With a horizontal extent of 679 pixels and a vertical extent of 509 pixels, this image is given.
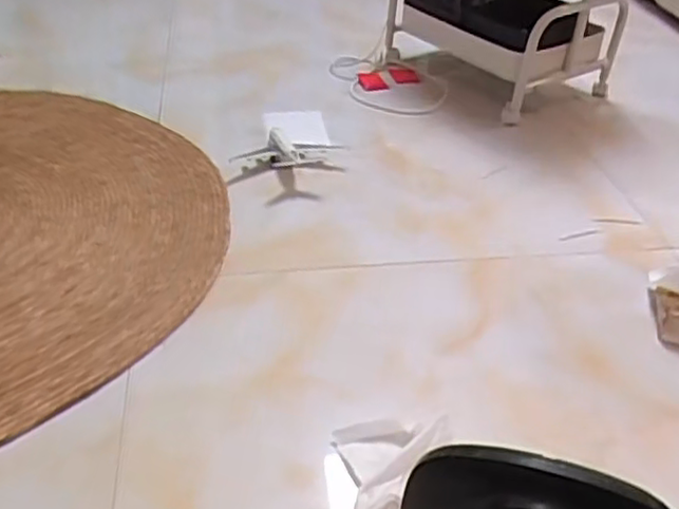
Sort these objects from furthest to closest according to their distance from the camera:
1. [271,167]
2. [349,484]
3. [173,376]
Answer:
[271,167] > [173,376] > [349,484]

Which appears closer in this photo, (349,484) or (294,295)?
(349,484)

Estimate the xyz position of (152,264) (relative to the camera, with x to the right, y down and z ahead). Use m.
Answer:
(-0.263, 0.014, 1.028)

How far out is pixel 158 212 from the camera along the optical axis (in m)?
1.129

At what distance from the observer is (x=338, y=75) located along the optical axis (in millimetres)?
1613

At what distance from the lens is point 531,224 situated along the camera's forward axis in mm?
1150

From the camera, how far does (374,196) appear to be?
1.189 m

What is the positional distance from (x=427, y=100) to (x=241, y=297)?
2.449ft

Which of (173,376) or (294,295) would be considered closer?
(173,376)

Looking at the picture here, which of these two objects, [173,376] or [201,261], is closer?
[173,376]

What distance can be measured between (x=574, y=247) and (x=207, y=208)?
571 millimetres

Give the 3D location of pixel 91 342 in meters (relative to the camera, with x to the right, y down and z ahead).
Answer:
(-0.307, 0.109, 0.903)

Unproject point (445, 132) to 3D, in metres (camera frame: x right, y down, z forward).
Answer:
(0.203, -0.234, 1.403)

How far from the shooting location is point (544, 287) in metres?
1.032

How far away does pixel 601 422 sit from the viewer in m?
0.836

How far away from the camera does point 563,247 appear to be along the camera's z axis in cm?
112.2

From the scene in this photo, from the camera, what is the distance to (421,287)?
1.019 m

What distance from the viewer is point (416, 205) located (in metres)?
1.184

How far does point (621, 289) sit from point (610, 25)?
0.723 m

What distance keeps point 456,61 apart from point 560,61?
0.720 feet

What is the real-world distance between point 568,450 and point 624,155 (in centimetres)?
72.9

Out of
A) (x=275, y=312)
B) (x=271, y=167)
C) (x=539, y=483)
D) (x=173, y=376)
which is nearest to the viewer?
(x=539, y=483)

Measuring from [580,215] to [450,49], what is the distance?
0.546 m
